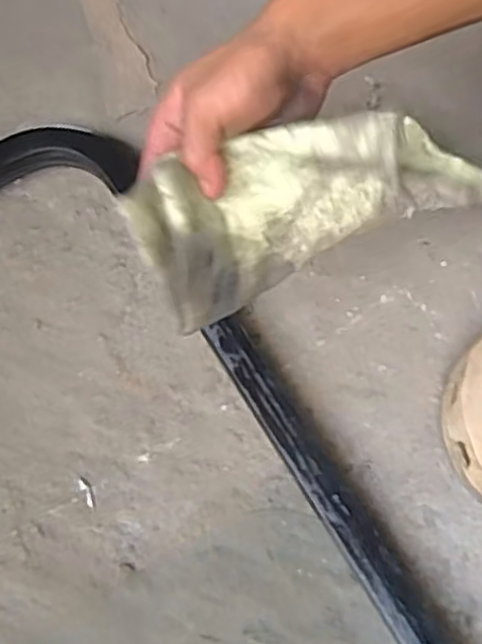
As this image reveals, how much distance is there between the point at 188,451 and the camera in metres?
0.486

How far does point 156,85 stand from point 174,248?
279 millimetres

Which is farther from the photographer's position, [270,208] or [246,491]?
[246,491]

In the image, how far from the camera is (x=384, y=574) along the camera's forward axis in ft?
1.400

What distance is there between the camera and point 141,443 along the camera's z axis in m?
0.489

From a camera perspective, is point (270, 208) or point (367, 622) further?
point (367, 622)

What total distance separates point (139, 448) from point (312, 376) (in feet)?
0.427

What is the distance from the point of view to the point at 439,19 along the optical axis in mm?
350

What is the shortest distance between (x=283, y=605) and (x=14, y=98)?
44.7cm

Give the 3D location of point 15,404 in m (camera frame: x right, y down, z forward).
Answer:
(-0.159, 0.058, 0.499)

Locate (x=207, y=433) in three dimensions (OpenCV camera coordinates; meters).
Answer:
(-0.023, 0.076, 0.490)

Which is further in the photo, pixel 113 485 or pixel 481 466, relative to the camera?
pixel 113 485

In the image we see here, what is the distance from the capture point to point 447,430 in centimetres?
46.3

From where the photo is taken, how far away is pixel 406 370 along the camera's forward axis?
0.504 m

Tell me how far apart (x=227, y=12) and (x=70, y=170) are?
202 mm

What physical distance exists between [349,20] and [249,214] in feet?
0.354

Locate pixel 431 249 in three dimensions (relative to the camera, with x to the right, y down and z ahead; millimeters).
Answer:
(142, -54, 534)

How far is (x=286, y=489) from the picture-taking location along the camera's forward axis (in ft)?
1.556

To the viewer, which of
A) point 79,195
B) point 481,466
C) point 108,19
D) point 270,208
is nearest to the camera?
point 270,208

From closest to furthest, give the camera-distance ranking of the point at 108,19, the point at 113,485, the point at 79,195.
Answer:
the point at 113,485 < the point at 79,195 < the point at 108,19

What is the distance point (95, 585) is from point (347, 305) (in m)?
0.257

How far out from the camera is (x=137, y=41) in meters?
0.610

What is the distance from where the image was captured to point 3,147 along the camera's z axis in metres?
0.536
